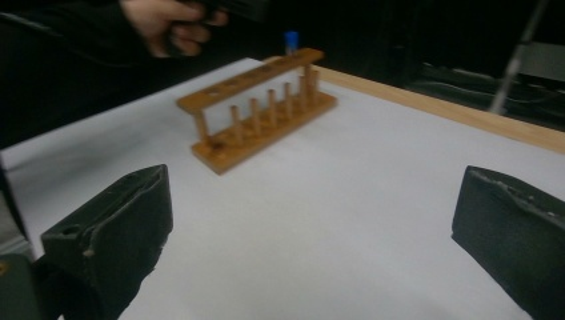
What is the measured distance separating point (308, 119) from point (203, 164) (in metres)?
0.172

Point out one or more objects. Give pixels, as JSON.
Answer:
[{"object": "rack", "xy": [260, 116]}]

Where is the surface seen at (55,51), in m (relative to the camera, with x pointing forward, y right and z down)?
(0.317, -0.250, -0.120)

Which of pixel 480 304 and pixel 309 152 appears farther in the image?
pixel 309 152

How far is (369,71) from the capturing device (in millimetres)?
1644

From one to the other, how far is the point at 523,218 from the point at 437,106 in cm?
50.2

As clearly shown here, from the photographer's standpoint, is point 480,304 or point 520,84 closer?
point 480,304

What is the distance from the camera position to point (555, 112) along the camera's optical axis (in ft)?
5.027

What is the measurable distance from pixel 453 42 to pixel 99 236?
2.296 m

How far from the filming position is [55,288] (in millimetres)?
55

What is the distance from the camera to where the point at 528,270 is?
0.215 feet

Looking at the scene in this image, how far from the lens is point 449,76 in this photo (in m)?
1.923

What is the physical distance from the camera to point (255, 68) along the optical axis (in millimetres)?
411

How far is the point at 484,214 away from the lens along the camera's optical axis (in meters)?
0.076

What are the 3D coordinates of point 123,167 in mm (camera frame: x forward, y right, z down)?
(392, -216, 10)

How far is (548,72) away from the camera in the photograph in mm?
1345

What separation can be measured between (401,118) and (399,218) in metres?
0.205

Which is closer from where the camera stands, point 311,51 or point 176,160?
point 176,160
